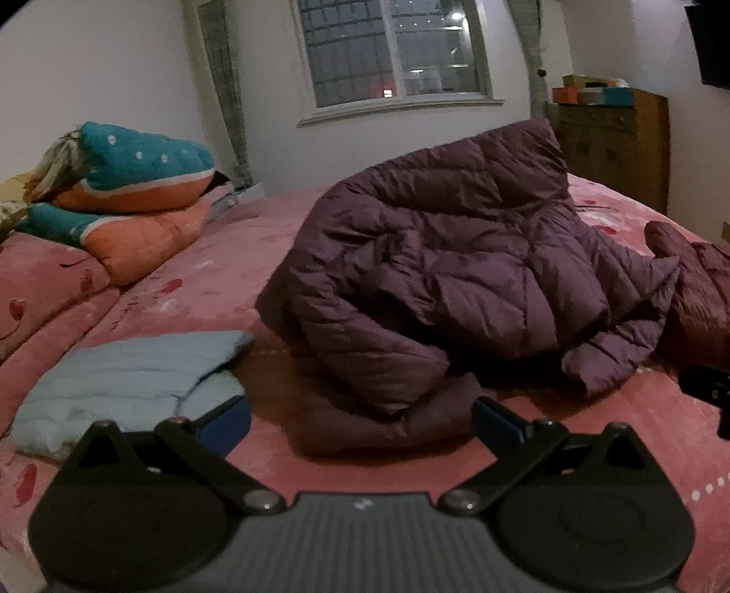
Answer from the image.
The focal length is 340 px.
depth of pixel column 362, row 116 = 2.14 meters
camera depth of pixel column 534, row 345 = 0.27 meters
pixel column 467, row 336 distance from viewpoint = 0.27 meters
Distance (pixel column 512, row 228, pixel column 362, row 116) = 2.30 meters
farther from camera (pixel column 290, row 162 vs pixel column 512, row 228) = pixel column 290, row 162
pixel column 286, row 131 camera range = 2.23 meters
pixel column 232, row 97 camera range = 1.98 meters
